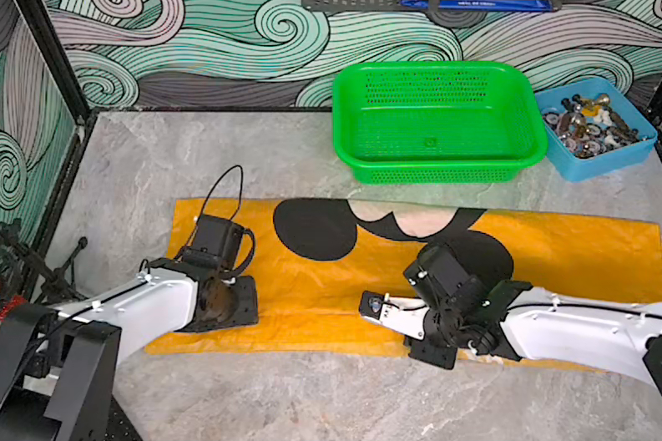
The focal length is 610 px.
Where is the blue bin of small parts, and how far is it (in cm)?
(593, 128), 119.9 cm
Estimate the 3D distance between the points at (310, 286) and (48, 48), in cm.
65.7
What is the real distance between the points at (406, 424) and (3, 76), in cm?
83.9
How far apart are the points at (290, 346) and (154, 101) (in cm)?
62.0
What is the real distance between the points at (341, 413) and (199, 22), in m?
0.72
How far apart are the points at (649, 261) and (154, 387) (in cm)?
80.6
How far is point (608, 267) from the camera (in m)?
1.01
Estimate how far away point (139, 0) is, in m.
1.09
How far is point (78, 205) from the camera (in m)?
1.09
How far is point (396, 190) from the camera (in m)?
1.11
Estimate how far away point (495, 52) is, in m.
1.18
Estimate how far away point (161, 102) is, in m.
1.27
